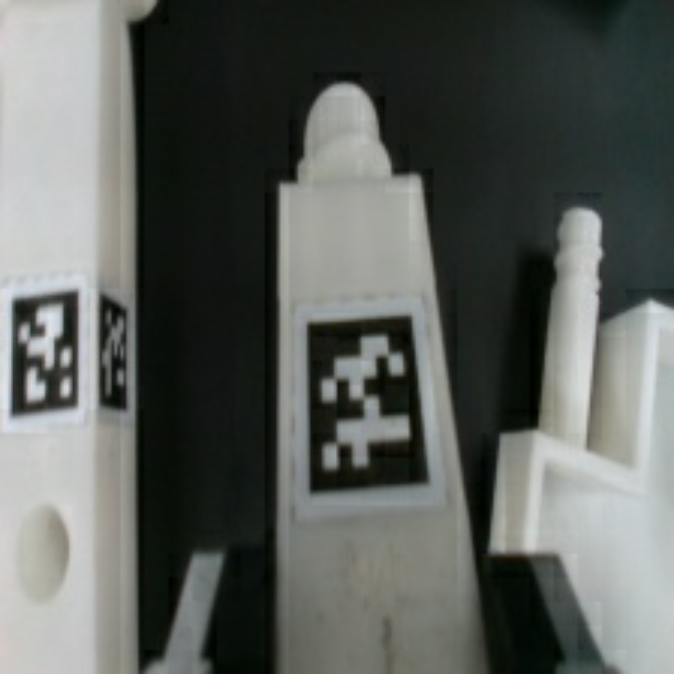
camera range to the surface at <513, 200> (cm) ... 17.9
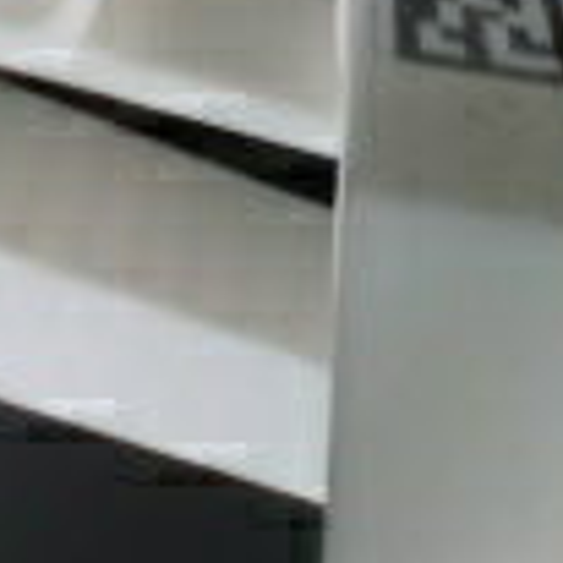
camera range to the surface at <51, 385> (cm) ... 16.2
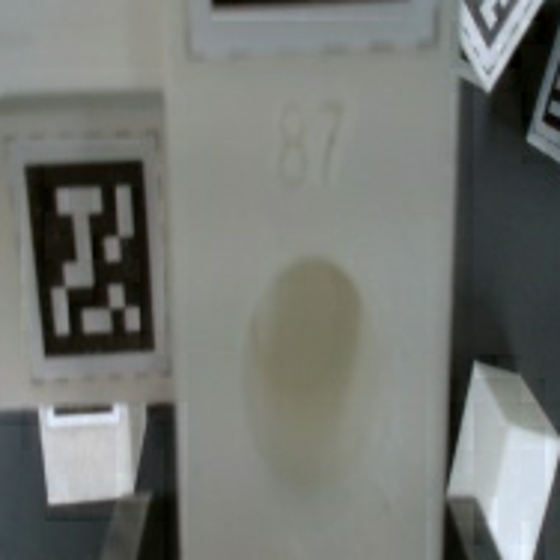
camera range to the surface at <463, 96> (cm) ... 18.0
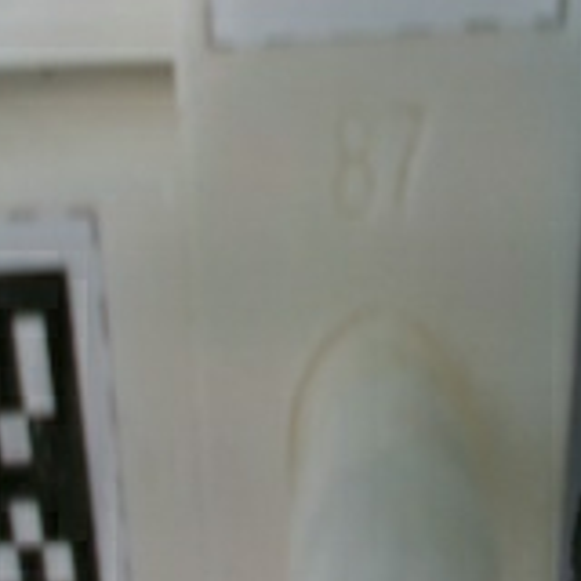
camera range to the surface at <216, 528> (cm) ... 5.1
